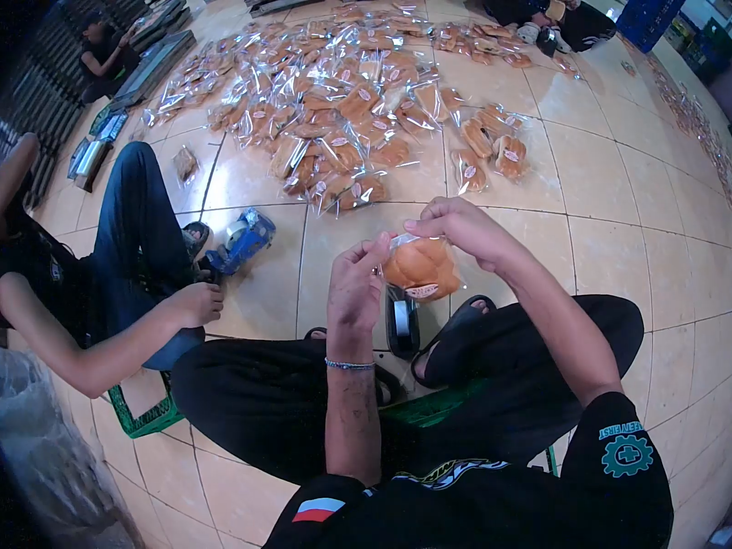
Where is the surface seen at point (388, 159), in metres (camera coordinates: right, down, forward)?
(0.061, -0.337, 0.775)

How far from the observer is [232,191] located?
82.0 cm

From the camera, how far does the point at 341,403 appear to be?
322 millimetres

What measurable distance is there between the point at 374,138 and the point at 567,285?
2.364 ft

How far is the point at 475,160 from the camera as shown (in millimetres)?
746

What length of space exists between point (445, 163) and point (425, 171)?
70 mm

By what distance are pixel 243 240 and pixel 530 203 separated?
33.17 inches

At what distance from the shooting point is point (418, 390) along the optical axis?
0.667 m

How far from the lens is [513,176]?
705 mm

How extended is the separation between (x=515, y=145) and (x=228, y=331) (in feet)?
3.217

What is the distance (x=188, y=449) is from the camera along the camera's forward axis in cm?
67.5

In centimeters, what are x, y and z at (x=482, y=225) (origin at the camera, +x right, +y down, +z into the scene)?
(12.3, -5.3, 27.9)

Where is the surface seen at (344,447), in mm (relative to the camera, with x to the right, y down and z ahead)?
(-33, 221, 310)

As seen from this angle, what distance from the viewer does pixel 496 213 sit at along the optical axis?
73.0cm

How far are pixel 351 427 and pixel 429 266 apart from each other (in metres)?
0.229

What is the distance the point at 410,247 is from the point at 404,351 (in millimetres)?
331

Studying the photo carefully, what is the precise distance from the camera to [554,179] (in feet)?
2.390

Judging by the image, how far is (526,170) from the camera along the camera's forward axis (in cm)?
72.2
